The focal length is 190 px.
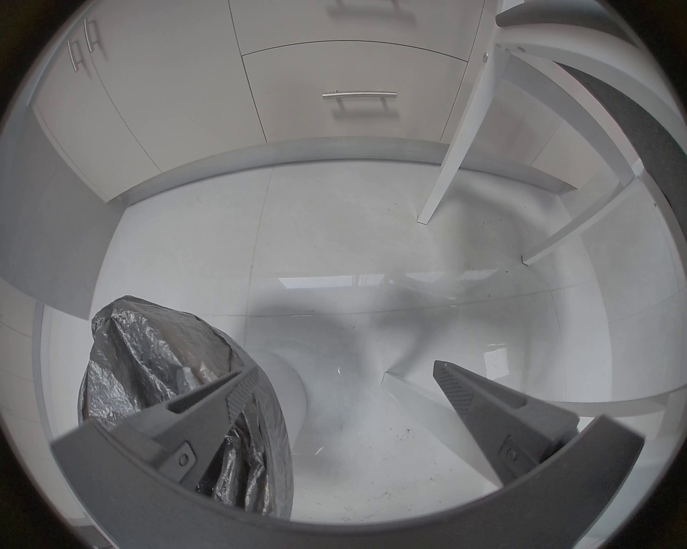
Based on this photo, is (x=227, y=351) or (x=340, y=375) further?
(x=340, y=375)

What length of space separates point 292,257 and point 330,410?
0.312 metres

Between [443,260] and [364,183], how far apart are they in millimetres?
290

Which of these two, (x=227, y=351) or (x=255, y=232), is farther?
(x=255, y=232)

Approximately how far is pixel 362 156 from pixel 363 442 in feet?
2.326

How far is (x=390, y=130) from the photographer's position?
384 mm

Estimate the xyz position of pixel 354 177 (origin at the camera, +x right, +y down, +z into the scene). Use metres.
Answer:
(0.034, -0.275, 0.487)

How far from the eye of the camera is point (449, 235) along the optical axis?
1.350 feet

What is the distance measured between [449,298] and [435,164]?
0.453 metres

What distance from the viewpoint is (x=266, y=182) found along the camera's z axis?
48.8cm

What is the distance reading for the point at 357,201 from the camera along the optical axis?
1.485 feet

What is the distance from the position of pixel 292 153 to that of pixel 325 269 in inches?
14.97

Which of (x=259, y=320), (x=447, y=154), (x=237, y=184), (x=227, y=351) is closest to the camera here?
(x=227, y=351)

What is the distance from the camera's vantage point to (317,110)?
0.331 m

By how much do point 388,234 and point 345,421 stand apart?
392 millimetres

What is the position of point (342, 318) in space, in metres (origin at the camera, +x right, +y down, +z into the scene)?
(0.001, 0.082, 0.344)

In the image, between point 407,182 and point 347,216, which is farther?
point 407,182

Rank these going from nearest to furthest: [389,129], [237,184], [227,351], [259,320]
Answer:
1. [227,351]
2. [259,320]
3. [389,129]
4. [237,184]

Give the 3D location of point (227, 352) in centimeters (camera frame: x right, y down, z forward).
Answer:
(-7.5, 5.1, 10.3)

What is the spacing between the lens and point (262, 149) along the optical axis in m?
0.439

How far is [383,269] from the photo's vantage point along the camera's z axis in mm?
381

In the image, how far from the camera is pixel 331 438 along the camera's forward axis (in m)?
0.260

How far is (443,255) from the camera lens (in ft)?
1.286
